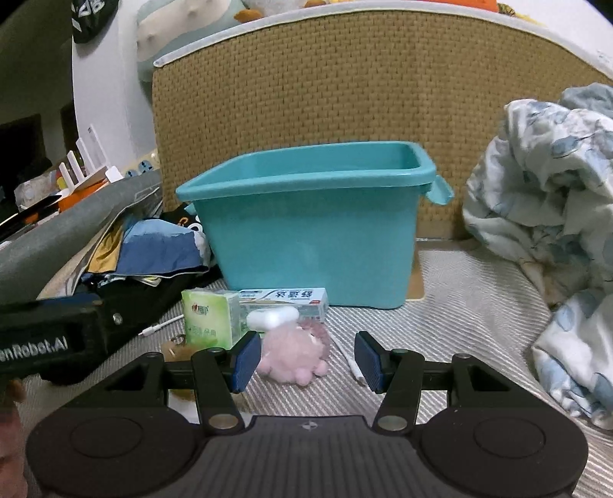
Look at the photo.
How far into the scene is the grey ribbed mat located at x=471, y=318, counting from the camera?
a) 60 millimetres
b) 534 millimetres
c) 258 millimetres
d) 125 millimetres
c)
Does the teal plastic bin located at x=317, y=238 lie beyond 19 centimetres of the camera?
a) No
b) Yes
b)
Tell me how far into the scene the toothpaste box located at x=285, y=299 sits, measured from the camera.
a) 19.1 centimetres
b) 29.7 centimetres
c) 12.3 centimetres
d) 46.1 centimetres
b)
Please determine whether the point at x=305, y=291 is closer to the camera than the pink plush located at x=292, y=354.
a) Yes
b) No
b)
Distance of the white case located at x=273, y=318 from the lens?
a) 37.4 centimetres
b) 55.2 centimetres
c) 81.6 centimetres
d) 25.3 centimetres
d)
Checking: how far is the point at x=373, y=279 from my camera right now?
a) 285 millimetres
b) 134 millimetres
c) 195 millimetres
a)
